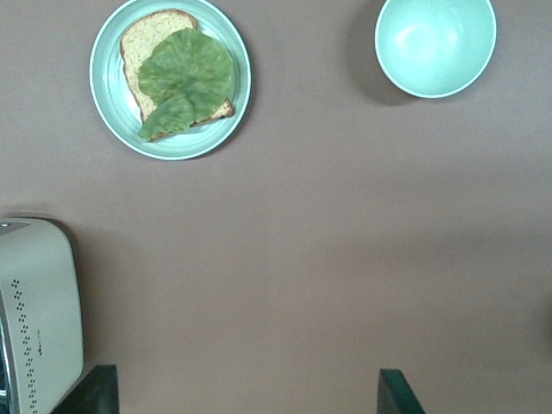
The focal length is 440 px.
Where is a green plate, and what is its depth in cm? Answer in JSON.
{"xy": [116, 106], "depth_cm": 55.7}
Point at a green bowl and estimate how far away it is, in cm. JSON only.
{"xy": [436, 24], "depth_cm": 52.8}
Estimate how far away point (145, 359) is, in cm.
64.5
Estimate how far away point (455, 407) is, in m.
0.64
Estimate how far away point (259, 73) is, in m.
0.56
